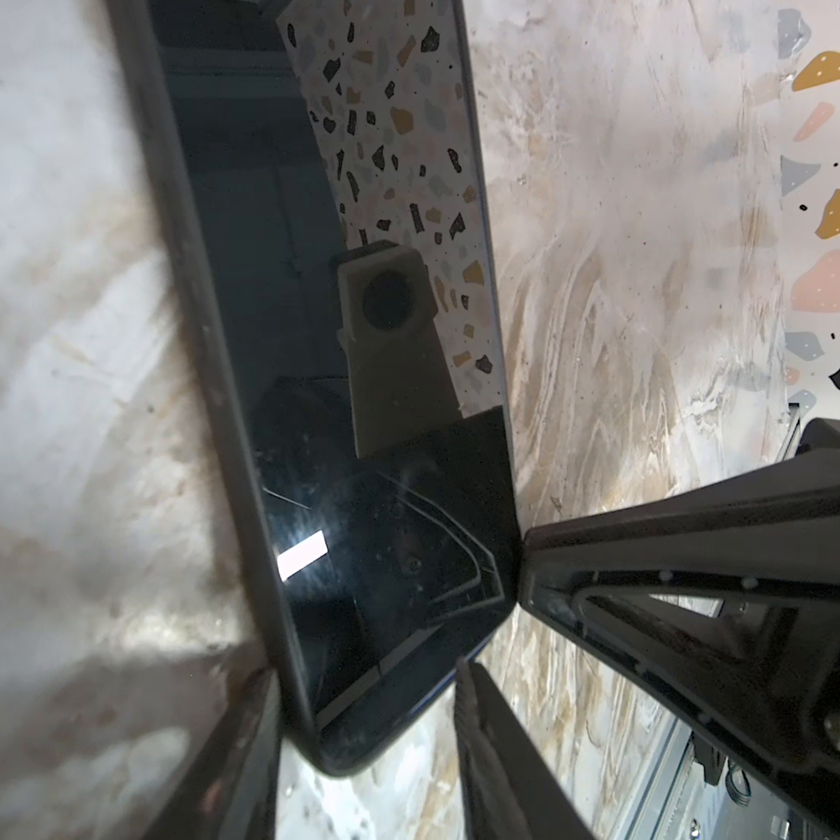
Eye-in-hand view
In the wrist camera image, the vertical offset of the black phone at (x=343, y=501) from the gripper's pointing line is 1.0 inches up.
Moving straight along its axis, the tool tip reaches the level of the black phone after 0.9 inches.
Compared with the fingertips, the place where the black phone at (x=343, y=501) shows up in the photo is higher.
